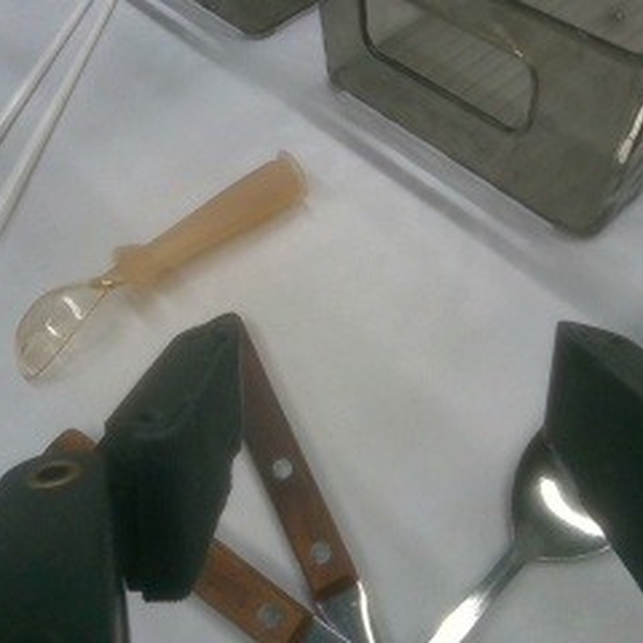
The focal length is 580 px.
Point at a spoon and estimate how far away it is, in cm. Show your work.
Pixel: (266, 194)
Endpoints: (16, 350), (298, 163)
Size in pixels = √((298 − 16)² + (350 − 163)²) = 338 px
True size ≈ 12.6 cm
Distance from the camera = focal length × true size / size in pixels = 580 × 12.6 / 338 = 21.6 cm
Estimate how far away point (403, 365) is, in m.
0.199
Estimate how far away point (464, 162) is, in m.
0.240
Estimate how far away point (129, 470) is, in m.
0.066
